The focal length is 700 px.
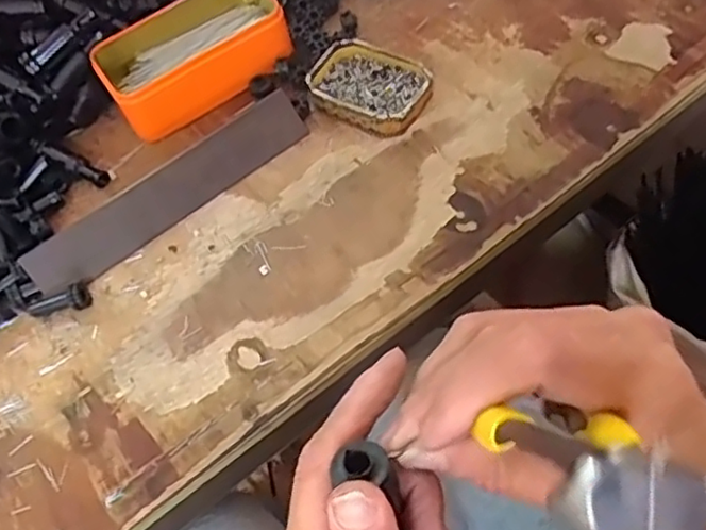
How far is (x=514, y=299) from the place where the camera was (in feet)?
3.970

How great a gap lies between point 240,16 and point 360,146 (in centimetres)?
16.3

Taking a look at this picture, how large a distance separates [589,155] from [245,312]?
9.98 inches

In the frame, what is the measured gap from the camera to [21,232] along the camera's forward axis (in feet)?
1.620

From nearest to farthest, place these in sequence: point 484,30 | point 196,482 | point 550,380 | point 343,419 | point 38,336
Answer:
point 550,380
point 343,419
point 196,482
point 38,336
point 484,30

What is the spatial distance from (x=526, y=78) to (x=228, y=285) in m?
0.264

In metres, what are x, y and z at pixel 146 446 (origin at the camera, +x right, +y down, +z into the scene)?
(-0.123, 0.108, 0.415)

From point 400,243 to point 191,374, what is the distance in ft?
0.518

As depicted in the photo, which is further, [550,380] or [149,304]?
[149,304]

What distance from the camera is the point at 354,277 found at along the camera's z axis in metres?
0.455

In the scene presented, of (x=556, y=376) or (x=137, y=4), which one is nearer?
(x=556, y=376)

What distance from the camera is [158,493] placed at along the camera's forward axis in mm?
400

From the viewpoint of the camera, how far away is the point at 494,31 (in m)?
0.540

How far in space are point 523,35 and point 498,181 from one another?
0.454ft

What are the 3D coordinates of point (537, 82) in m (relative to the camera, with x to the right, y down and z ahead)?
(0.134, -0.133, 0.509)

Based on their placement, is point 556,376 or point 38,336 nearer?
point 556,376

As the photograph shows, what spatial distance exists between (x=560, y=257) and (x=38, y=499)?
0.957 meters

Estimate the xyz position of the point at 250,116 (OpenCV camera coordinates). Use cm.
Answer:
(-7.4, -10.7, 50.4)

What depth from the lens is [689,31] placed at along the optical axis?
0.503 metres

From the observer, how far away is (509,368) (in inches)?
7.89

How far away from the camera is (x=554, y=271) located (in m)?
1.196

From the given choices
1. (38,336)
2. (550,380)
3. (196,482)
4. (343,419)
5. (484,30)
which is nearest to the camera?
(550,380)

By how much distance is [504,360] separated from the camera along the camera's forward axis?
202 millimetres
